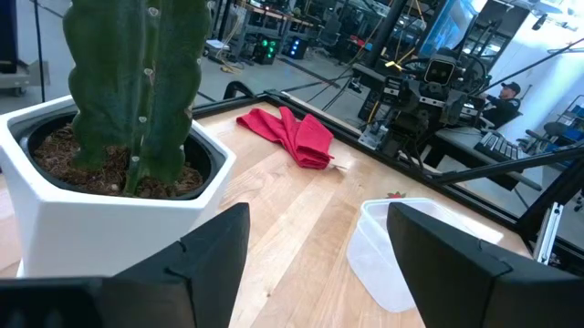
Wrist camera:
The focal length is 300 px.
1. What depth would a depth sensor at the camera report for point 126,25? Tell me briefly.
14.6 centimetres.
2. How far from the camera would you say point 356,37 is? Answer in a sentence.
Its depth is about 449.7 centimetres.
3. Find the distance between point 93,249 and the camera. Answer in a sentence.
It's about 16.3 centimetres away.
